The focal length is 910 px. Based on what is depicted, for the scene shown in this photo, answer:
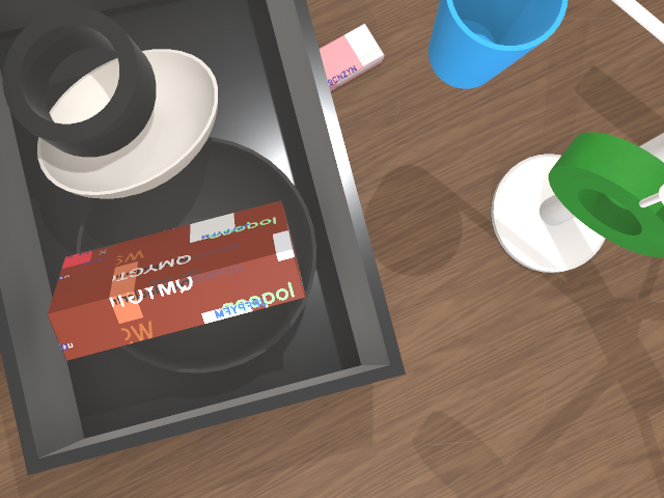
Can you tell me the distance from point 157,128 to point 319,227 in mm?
167

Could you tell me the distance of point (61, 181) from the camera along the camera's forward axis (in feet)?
2.28

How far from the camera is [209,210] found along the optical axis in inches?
31.19

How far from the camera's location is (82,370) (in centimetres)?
77.1

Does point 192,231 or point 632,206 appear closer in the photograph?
point 632,206

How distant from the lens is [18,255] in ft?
2.25

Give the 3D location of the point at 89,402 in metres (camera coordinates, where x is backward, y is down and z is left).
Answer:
(-0.768, 0.129, 0.205)

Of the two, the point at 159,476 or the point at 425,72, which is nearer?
the point at 159,476

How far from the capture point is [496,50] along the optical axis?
0.49m

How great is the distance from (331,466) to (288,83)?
13.28 inches

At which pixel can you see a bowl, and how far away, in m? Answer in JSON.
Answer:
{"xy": [155, 142], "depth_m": 0.728}

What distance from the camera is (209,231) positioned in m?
0.68

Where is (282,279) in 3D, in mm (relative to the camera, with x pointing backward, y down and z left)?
(-628, 21, 34)

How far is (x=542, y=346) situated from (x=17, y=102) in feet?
1.59

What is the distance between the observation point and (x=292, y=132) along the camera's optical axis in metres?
0.81

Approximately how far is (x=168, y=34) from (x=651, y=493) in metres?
0.59

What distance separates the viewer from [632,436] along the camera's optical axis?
808mm

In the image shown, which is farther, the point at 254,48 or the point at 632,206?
the point at 254,48

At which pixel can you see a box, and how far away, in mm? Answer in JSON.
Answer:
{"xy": [350, 56], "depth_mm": 807}
